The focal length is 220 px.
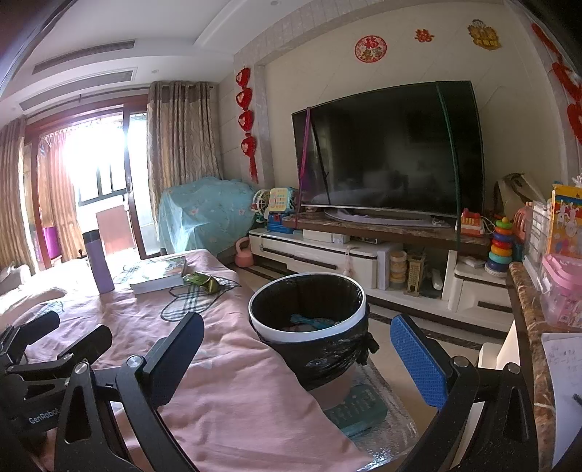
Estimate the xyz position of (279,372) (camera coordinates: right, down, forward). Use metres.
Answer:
(-0.021, 0.154, 0.250)

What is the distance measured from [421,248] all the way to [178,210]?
197.2 centimetres

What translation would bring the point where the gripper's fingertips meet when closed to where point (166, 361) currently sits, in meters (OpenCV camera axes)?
(-0.051, 0.007, -0.061)

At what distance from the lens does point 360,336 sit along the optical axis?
0.305 m

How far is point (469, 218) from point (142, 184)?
2964 mm

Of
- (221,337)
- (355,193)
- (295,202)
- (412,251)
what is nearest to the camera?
(221,337)

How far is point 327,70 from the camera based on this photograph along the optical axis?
4.166 ft

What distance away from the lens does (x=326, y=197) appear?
1.489 meters

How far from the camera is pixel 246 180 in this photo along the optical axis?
2.191m

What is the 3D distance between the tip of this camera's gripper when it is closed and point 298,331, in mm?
344

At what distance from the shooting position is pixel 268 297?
432 mm

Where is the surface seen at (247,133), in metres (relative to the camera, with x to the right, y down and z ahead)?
(-0.464, -1.127, 1.929)

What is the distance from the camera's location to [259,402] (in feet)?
0.672

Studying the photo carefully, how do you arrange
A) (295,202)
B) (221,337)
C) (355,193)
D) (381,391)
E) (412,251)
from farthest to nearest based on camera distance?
(295,202)
(355,193)
(412,251)
(381,391)
(221,337)

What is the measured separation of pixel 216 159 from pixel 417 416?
3.027m

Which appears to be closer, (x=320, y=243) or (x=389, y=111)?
(x=389, y=111)

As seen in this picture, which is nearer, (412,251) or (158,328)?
(158,328)

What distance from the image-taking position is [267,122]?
187.6cm

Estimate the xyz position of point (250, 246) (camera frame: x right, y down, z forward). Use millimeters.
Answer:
(-388, -25, 1912)

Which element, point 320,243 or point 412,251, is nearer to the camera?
point 412,251

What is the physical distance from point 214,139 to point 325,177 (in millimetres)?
1866

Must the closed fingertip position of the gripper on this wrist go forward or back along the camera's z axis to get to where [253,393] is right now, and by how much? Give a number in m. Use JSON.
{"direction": "forward", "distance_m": 0.089}

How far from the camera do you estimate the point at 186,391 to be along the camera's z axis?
214 mm

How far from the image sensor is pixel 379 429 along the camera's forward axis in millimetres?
327

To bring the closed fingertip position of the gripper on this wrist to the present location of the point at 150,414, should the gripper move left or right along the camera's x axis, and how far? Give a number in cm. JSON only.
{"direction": "left", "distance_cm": 4.1}

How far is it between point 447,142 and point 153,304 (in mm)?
1286

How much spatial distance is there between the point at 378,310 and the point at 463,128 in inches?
40.91
